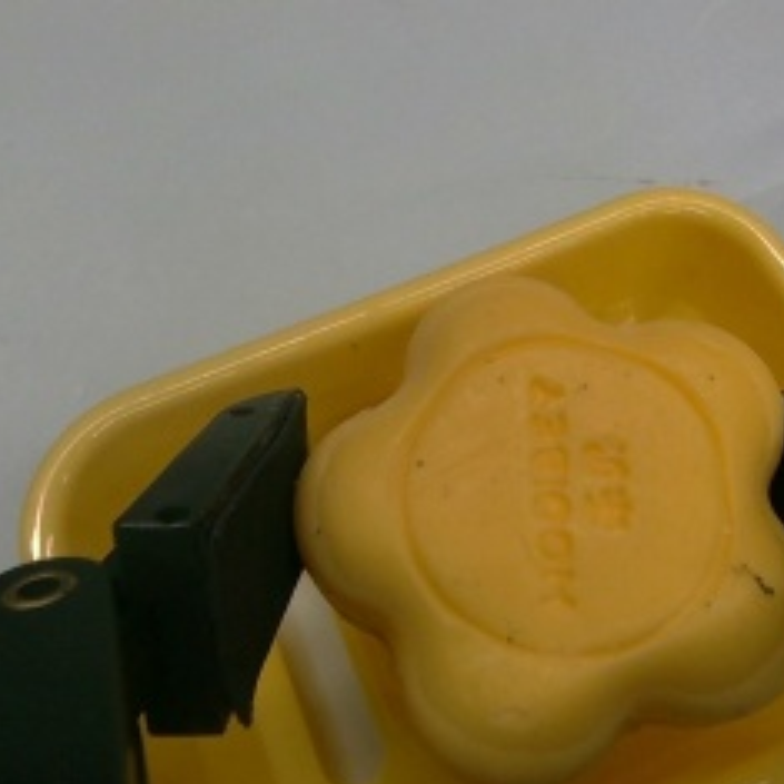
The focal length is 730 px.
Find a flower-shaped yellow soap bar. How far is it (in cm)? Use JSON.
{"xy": [542, 535], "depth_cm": 7.5}
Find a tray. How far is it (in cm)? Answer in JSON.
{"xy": [665, 255], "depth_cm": 13.0}
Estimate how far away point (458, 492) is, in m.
0.077
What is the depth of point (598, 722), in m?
0.071
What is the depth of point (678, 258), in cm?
13.0
